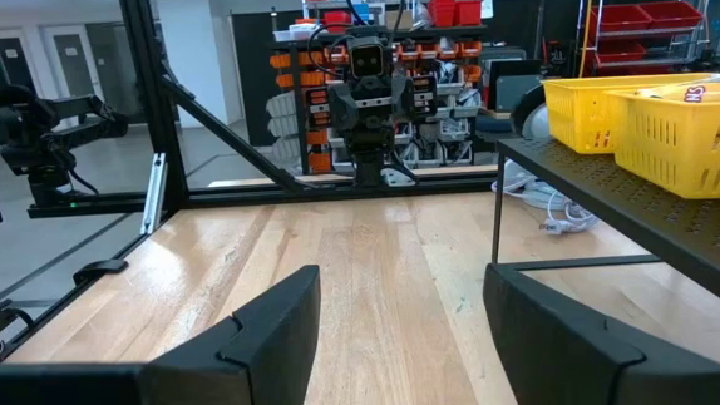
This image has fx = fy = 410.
deeper of the point at <309, 167> and the point at <52, 52>: The point at <52, 52>
the point at <388, 134>-the point at <373, 370> closer to camera: The point at <373, 370>
the point at <113, 74> z-depth: 14.9 feet
the point at <523, 9> depth (from camera): 14.3 feet
